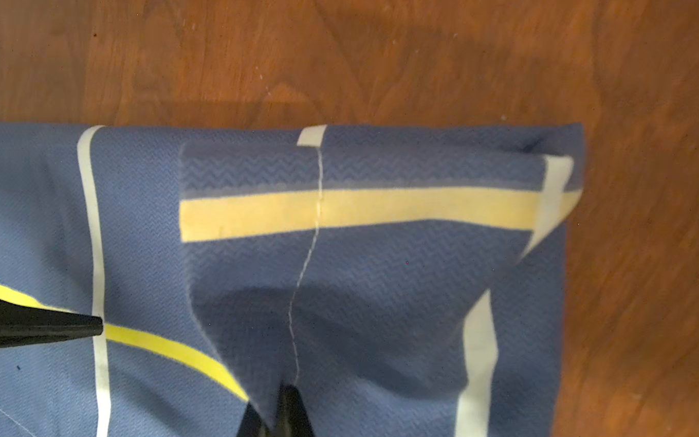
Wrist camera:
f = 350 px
- Which one is farther, camera-wise: the spot at pixel (435, 413) or the spot at pixel (71, 172)?
(A) the spot at pixel (435, 413)
(B) the spot at pixel (71, 172)
- B
- 20cm — is the spot at pixel (687, 290) closer than that to the camera?
(A) No
(B) Yes
- B
- Measure how far the spot at pixel (687, 290) and the spot at pixel (633, 86) are from each other.
(A) 3.1cm
(B) 5.5cm
- B
- What's the distance between the spot at pixel (435, 413) and the spot at pixel (153, 243)?
(A) 7.5cm
(B) 12.3cm
(C) 4.6cm
(D) 19.9cm
- B
- Could you estimate how far the spot at pixel (633, 86) is from the camera?
(A) 17.7cm
(B) 11.5cm
(C) 7.5cm
- B
- I want to know how far the spot at pixel (458, 79) is from the spot at pixel (104, 89).
(A) 7.3cm
(B) 34.7cm
(C) 75.9cm
(D) 15.9cm
- D
- Find the distance between the spot at pixel (153, 243) and the camera.
(A) 13.8cm
(B) 6.5cm
- A
